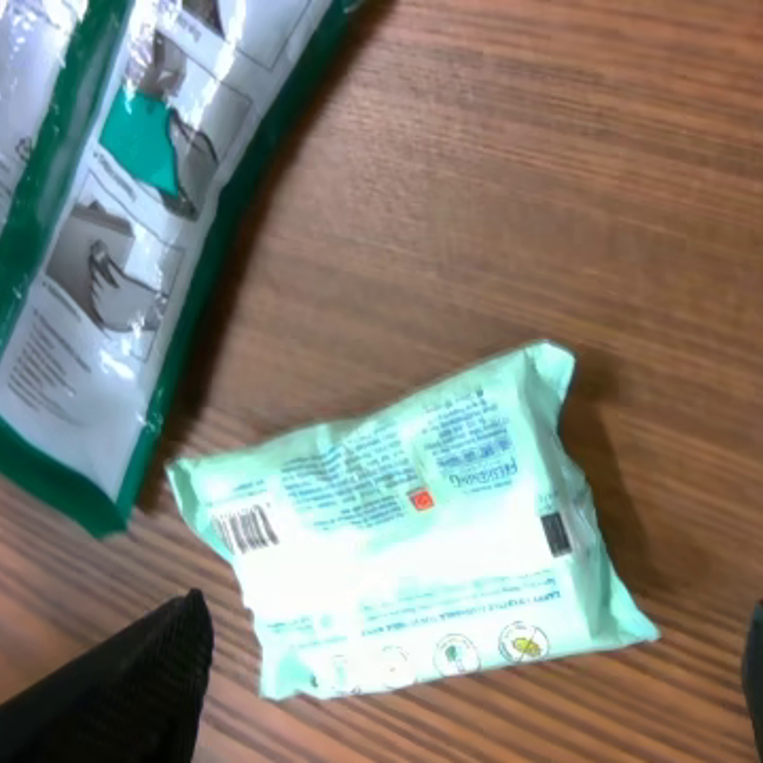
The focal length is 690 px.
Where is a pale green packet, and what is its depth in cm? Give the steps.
Location: (401, 522)
Edge pixels: (371, 416), (451, 675)
Size in the image = sqrt((451 - 371)**2 + (675 - 416)**2) = 271 px
Real size ~ 7.1 cm
Distance = focal length * real size / size in the image = 690 * 7.1 / 271 = 18.1 cm
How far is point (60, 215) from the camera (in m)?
0.22
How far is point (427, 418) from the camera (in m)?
0.17
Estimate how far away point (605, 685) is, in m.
0.20
